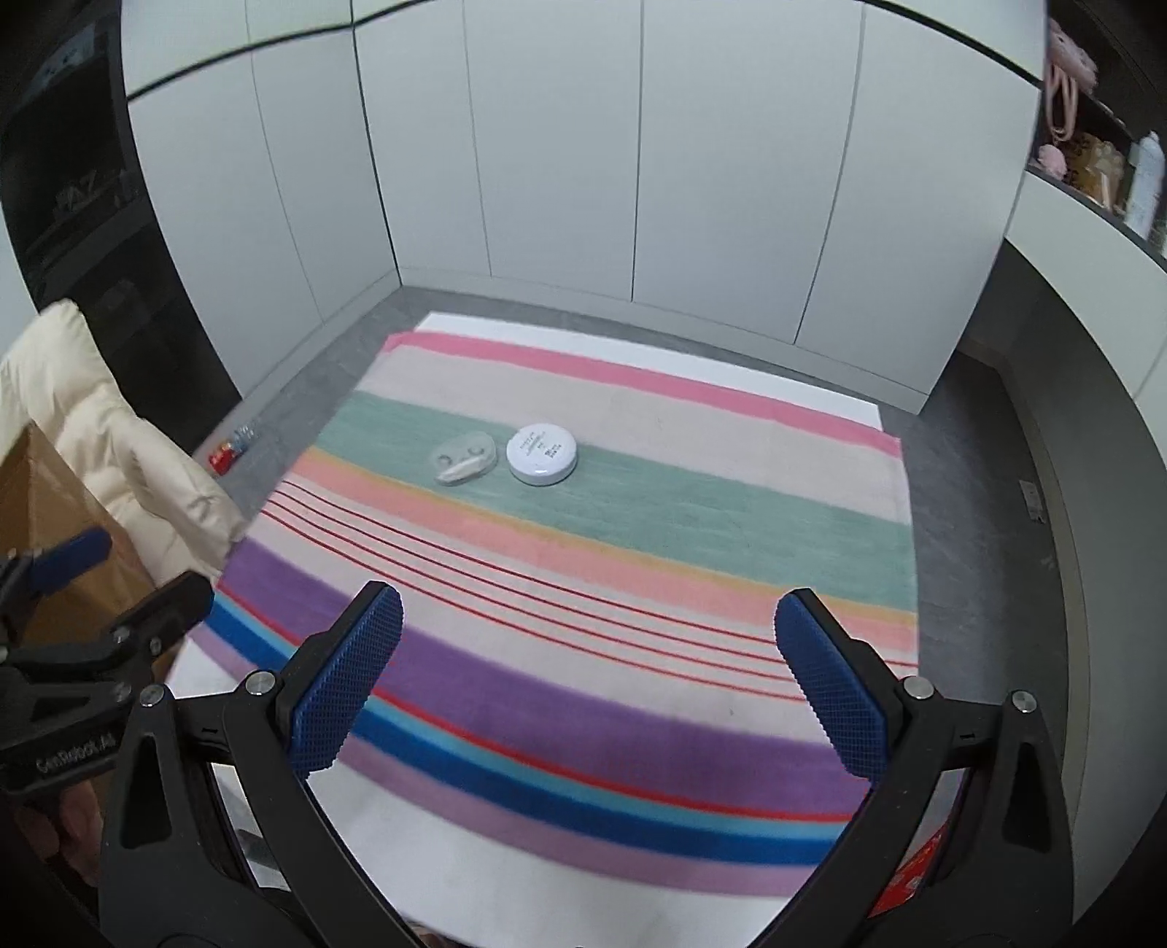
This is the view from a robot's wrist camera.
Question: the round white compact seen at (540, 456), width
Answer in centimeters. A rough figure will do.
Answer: about 6 centimeters

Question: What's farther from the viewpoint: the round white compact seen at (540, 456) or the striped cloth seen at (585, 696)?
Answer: the round white compact

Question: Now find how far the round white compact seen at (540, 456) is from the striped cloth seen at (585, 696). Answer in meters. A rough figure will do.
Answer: about 0.18 meters

